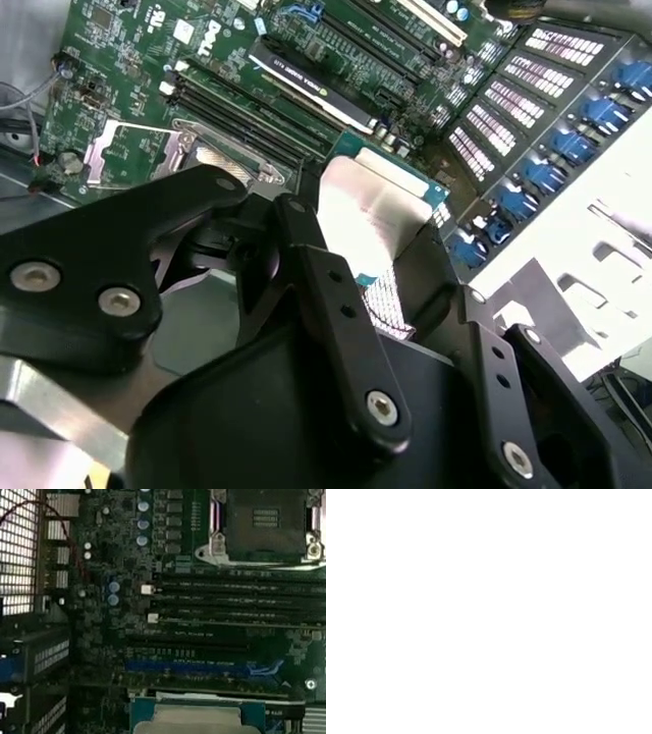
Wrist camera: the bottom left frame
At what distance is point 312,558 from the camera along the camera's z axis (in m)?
0.344

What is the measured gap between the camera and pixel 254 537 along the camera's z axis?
0.348 meters

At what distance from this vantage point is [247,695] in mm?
287

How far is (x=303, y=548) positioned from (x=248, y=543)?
40mm

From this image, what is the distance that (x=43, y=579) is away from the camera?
0.333m

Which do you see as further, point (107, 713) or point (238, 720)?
point (107, 713)

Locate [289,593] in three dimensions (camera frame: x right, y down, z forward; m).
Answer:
(0.093, -0.014, 0.347)

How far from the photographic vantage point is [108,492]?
350 mm

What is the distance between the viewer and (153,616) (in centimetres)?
33.4

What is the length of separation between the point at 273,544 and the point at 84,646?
6.40 inches

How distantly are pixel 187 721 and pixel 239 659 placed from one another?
0.697ft

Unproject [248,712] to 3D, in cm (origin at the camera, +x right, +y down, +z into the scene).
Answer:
(2.7, 3.2, 15.4)

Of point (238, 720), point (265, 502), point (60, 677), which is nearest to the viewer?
point (238, 720)

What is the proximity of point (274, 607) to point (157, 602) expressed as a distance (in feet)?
0.284

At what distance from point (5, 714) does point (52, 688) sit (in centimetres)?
4.6

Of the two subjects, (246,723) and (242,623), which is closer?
(246,723)

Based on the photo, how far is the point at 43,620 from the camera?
0.329 metres

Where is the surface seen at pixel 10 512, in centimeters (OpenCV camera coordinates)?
(-8.3, -5.3, 24.2)

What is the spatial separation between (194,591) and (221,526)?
5.3 cm

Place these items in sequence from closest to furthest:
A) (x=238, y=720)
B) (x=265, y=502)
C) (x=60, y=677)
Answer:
(x=238, y=720) → (x=60, y=677) → (x=265, y=502)

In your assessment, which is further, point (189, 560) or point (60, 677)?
point (189, 560)

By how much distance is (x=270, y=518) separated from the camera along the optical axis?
0.347m

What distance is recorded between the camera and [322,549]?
0.341 m
